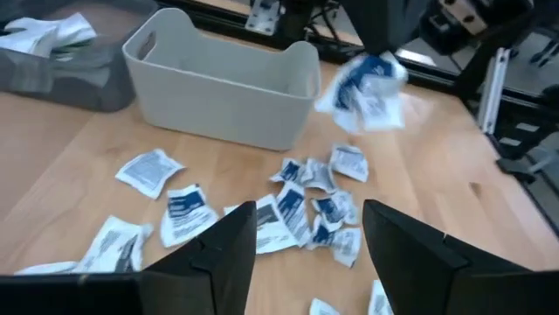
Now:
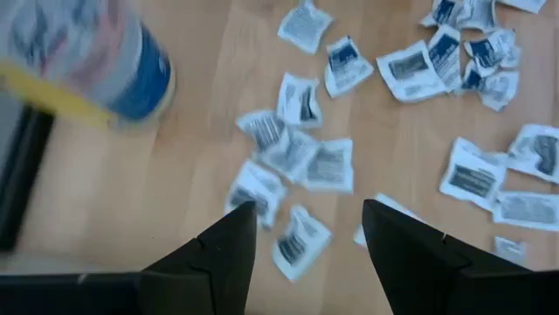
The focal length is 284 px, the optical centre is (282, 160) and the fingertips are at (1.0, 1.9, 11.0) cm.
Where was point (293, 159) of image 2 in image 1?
out of view
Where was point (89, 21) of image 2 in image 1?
out of view
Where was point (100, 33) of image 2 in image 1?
out of view
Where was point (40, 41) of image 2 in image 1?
out of view
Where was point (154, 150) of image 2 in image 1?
out of view
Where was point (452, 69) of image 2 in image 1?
[301, 223]
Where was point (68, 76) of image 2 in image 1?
out of view
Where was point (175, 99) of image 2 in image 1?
out of view
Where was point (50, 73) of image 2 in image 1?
out of view
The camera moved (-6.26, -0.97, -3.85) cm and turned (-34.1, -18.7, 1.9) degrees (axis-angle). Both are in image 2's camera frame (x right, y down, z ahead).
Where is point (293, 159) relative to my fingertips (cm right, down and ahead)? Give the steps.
Same point in image 1: out of view, so can't triangulate
Estimated depth: about 26.8 cm
Right of the camera = (x - centre x) * depth / focal length = (293 - 282) * 26.8 / 284 = 1.0 cm
Down from the camera = (y - centre y) * depth / focal length = (159 - 160) * 26.8 / 284 = -0.1 cm
From the fingertips = (right, down, depth) - fingertips = (1.0, -0.1, 26.8) - (1.0, 1.9, 11.0) = (0.0, -2.0, 15.8) cm
Between the fingers? no
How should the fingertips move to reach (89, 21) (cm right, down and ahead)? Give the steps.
Same point in image 1: out of view, so can't triangulate
Estimated depth: about 17.0 cm
Right of the camera: about -11.7 cm
Down from the camera: about -8.4 cm
From the fingertips = (right, down, depth) - fingertips = (-11.7, -8.4, 17.0) - (1.0, 1.9, 11.0) = (-12.7, -10.3, 6.0) cm
Between the fingers? no
